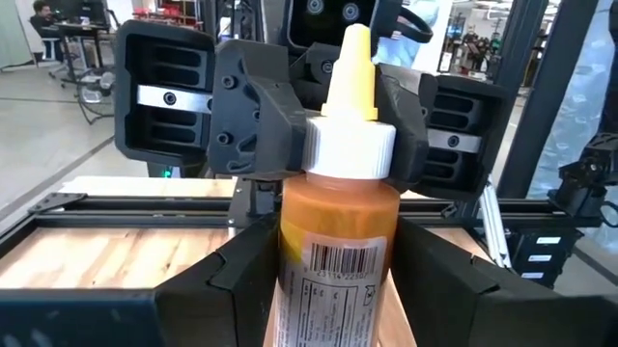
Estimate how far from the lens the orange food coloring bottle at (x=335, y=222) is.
about 8.3 cm

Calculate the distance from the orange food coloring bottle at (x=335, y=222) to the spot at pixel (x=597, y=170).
about 69.6 cm

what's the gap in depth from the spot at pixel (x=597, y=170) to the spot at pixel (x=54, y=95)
about 373.0 cm

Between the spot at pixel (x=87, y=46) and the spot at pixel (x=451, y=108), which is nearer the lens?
the spot at pixel (x=451, y=108)

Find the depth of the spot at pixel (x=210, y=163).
about 14.0 cm

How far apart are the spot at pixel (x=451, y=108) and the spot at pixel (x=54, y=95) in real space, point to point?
about 559.6 cm

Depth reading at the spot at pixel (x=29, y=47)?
about 487.9 cm

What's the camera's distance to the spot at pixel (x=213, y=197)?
about 59.7 cm

